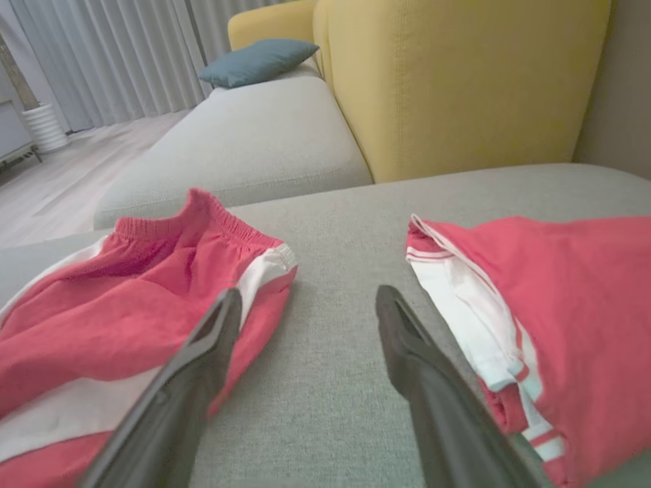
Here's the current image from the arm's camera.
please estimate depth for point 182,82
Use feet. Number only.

11

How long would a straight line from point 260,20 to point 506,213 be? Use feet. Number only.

9

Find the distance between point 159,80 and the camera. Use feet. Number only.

11

